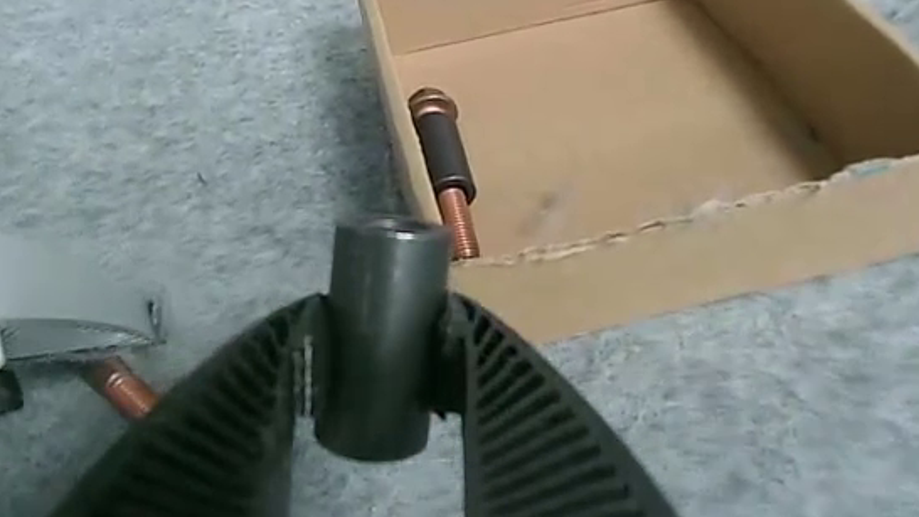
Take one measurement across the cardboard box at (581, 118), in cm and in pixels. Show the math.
Physical span ≈ 15.5 cm
Endpoints: (400, 160), (905, 44)
Apparent span = √((905 - 400)² + (160 - 44)²) = 518 px
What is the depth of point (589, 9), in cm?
33.0
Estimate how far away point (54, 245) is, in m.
0.27
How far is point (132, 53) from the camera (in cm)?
34.8
